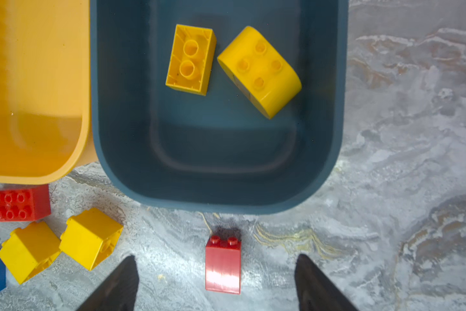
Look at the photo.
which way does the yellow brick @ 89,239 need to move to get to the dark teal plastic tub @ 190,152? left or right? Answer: Right
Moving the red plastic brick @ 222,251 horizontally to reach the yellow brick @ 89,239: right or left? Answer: Left
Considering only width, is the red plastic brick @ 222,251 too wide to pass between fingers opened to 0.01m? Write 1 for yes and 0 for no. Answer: 1
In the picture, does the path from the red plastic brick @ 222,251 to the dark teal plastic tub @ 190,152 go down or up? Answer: Up
